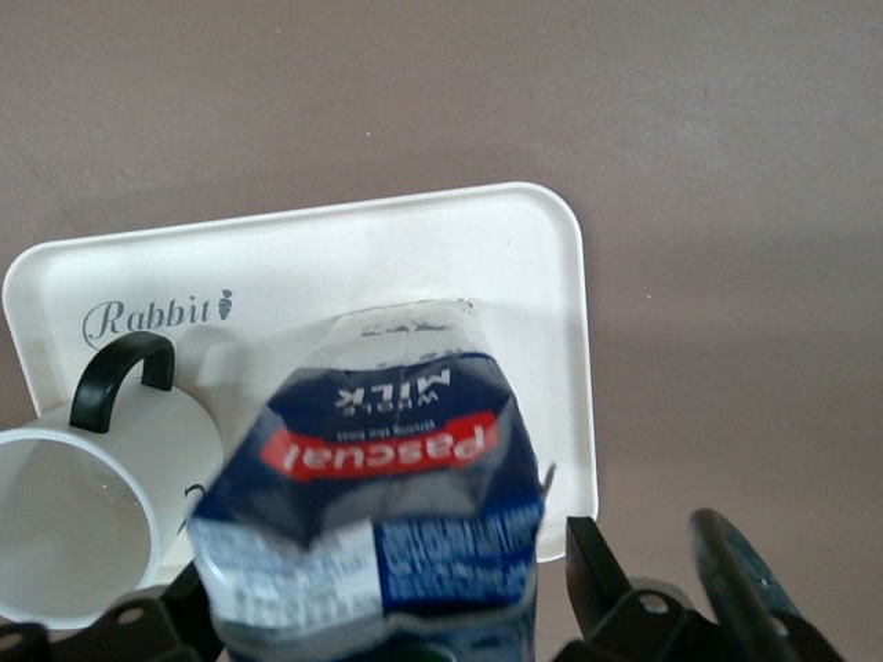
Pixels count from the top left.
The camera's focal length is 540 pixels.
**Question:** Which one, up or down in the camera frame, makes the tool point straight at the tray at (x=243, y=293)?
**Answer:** up

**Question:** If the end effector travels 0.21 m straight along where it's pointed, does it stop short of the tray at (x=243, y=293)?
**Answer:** No

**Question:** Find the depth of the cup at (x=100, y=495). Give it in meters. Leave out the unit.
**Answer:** 0.296

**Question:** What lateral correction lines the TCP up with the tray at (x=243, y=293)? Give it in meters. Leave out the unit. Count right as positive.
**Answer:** -0.097

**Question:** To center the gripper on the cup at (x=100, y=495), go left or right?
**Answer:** left

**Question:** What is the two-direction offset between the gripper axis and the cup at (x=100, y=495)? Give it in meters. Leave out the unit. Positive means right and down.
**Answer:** -0.181, 0.047

